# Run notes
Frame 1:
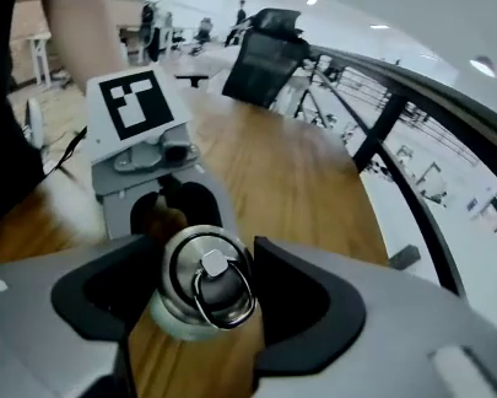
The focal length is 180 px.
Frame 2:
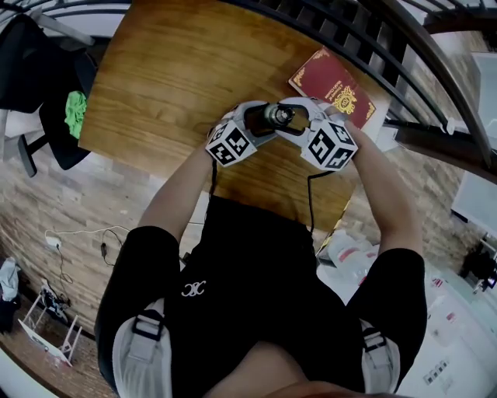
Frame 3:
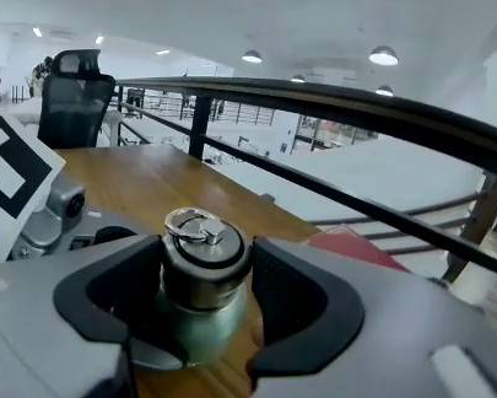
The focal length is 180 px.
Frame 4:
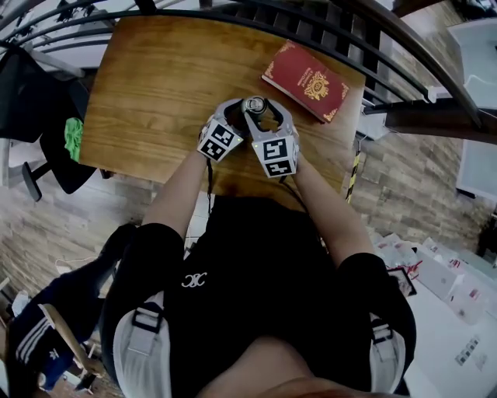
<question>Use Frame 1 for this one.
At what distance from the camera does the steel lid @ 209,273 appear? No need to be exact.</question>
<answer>9 centimetres.</answer>
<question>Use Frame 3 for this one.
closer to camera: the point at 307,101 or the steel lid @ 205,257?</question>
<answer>The steel lid @ 205,257.</answer>
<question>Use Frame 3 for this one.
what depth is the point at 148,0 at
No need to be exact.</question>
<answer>195 centimetres.</answer>
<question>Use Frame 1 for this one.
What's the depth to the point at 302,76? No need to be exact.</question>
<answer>106 centimetres.</answer>
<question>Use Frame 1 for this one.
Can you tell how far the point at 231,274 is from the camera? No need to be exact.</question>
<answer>10 centimetres.</answer>
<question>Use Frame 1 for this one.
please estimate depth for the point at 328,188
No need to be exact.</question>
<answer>40 centimetres.</answer>
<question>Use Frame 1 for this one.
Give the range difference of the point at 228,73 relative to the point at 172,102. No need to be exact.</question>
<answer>95 centimetres.</answer>
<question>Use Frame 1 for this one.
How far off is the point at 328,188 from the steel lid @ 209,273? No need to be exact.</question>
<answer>36 centimetres.</answer>
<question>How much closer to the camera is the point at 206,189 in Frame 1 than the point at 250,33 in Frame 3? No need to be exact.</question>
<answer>349 centimetres.</answer>
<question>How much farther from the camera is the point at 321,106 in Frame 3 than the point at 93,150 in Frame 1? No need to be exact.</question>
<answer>29 centimetres.</answer>
